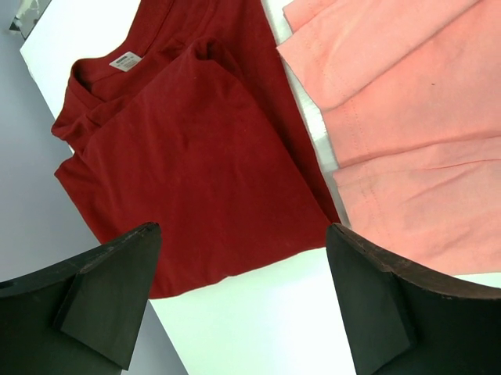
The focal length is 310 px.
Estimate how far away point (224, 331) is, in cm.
35.7
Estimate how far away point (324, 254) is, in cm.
26.5
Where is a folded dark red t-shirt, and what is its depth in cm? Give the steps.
Pixel: (196, 156)
Endpoints: (133, 21), (225, 276)
Size in the image = sqrt((225 - 133)^2 + (276 - 21)^2) = 271 px
Real size: about 25.3 cm
Distance from the camera = focal length * real size / size in the image = 310 * 25.3 / 271 = 28.9 cm
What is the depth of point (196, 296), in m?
0.36
